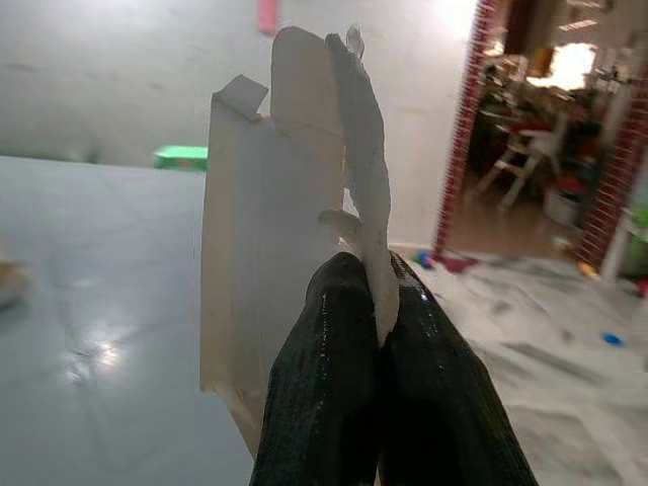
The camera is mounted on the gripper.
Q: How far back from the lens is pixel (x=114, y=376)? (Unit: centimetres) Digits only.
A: 27.5
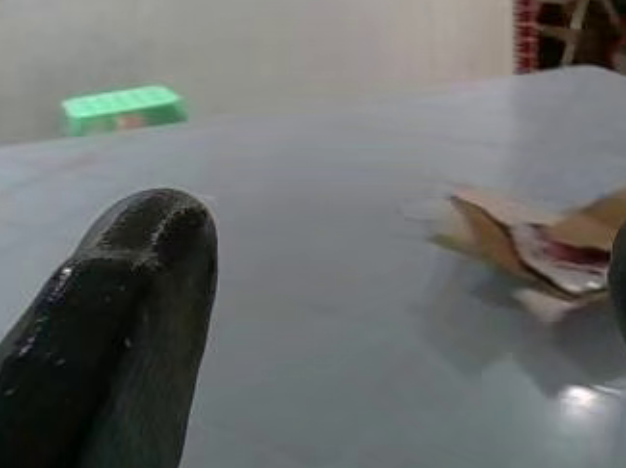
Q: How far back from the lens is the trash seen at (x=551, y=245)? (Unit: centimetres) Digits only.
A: 42.6
